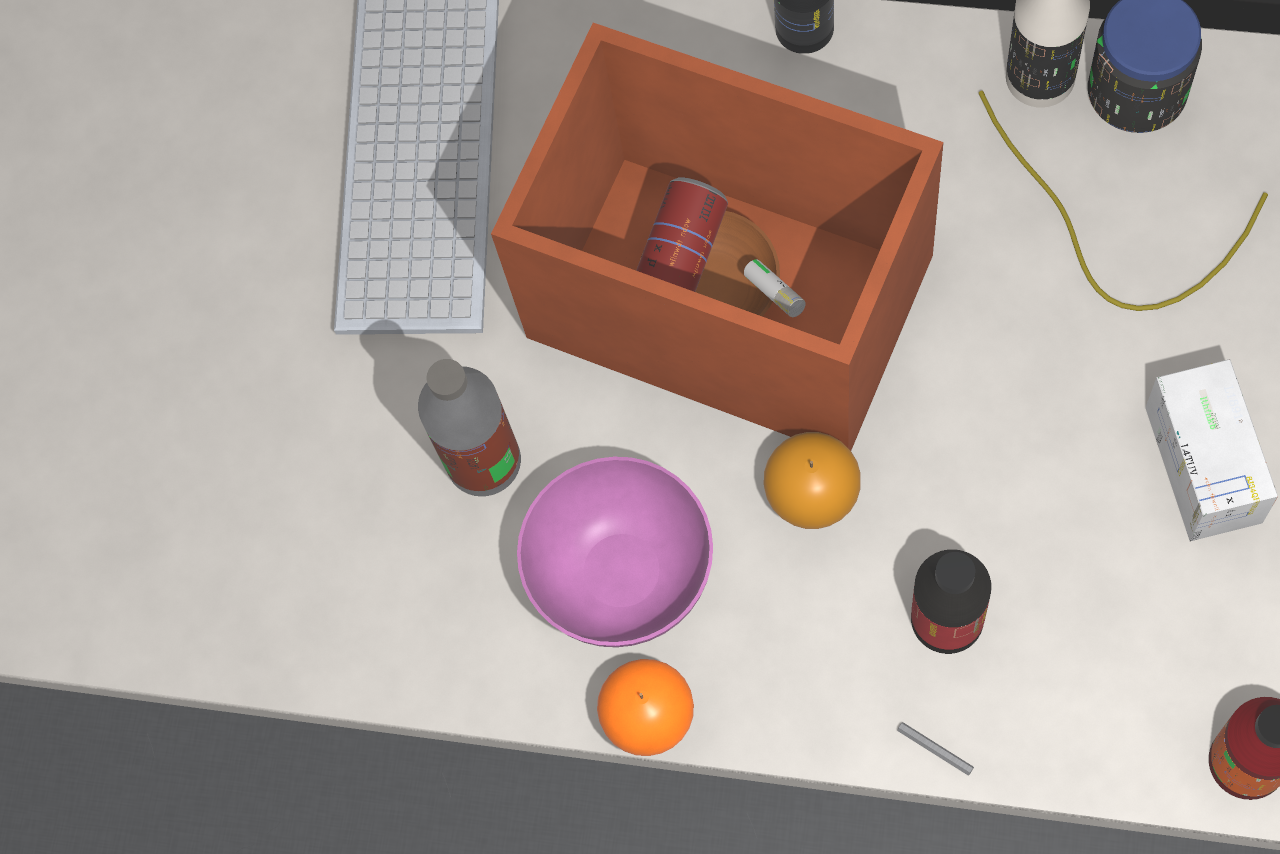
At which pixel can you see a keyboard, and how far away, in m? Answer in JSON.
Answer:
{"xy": [418, 168], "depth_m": 2.056}

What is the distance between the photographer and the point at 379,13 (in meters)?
2.112

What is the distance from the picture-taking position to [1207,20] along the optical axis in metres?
2.273

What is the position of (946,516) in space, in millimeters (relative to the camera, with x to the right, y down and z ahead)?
(256, 75, 1926)

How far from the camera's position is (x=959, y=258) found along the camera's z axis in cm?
200.3

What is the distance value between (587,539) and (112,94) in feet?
2.052

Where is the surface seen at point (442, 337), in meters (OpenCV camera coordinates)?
(-0.173, -0.078, 2.018)

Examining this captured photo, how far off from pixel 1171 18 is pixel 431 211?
65.8 centimetres

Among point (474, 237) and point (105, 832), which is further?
point (105, 832)

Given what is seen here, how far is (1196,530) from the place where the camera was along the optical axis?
187.3 cm

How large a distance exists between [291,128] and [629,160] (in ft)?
1.026

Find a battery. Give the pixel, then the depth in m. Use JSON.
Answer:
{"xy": [774, 288], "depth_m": 1.948}

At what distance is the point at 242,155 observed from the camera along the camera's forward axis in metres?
2.094

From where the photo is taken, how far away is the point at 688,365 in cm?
189.9

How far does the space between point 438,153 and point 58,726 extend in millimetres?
888

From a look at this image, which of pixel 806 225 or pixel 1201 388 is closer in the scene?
pixel 1201 388

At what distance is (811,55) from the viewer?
6.826 ft

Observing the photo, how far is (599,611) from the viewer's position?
1917 mm

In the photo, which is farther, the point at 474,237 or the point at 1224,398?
the point at 474,237
